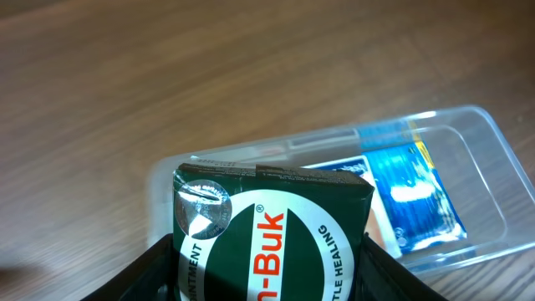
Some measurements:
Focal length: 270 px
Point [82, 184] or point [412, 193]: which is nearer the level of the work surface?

point [82, 184]

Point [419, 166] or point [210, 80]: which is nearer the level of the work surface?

point [210, 80]

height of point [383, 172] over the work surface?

about 4.1 cm

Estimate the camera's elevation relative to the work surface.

about 31.2 cm

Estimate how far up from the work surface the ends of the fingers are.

about 21.1 cm

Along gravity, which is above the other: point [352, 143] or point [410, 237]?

point [352, 143]

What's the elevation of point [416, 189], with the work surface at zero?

about 4.1 cm

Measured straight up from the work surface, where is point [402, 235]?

about 4.0 cm

